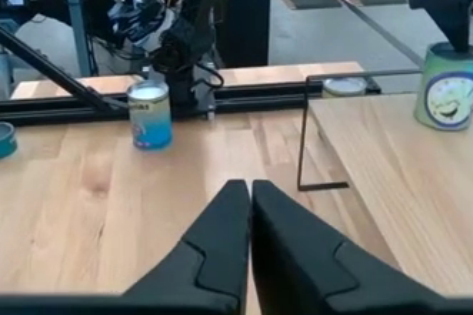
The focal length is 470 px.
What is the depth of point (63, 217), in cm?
64.0
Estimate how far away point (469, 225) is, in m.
0.40
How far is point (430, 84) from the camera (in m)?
0.51
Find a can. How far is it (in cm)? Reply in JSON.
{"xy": [146, 93], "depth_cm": 73.6}
